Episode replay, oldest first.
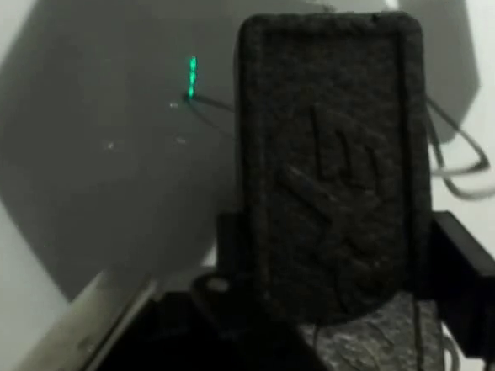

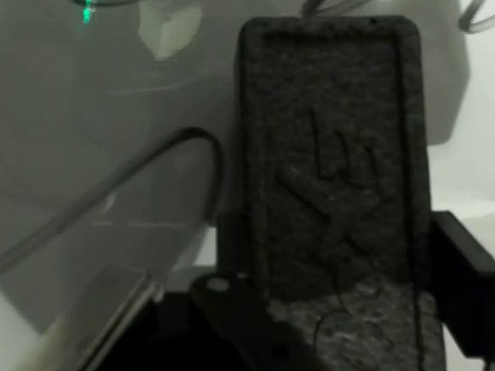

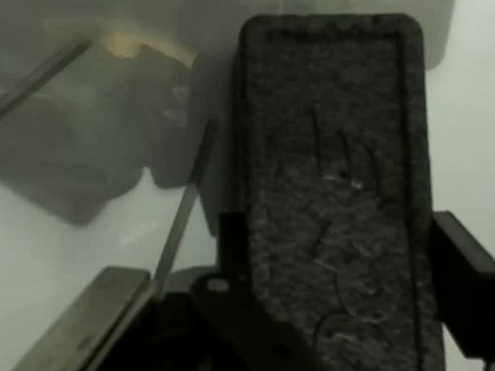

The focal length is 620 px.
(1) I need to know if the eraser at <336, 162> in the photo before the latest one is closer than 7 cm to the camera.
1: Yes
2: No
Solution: 2
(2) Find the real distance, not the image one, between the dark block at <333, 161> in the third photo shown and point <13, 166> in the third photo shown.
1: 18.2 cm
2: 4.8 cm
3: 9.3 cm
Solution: 3
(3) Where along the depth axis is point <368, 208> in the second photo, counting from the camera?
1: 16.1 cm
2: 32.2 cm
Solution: 1
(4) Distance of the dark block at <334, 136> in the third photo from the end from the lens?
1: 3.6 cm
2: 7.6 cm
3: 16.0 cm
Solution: 3
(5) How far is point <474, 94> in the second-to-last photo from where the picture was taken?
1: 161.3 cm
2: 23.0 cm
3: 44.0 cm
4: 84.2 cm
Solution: 2
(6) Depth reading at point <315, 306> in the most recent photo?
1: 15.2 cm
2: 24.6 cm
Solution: 1
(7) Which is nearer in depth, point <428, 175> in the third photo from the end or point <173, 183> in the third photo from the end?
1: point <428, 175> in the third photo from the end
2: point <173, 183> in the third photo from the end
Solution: 1
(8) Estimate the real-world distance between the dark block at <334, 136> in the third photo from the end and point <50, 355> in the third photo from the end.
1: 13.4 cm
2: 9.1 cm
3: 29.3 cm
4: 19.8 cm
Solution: 2
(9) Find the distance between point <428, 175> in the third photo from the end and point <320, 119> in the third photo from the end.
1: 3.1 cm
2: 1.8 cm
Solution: 1
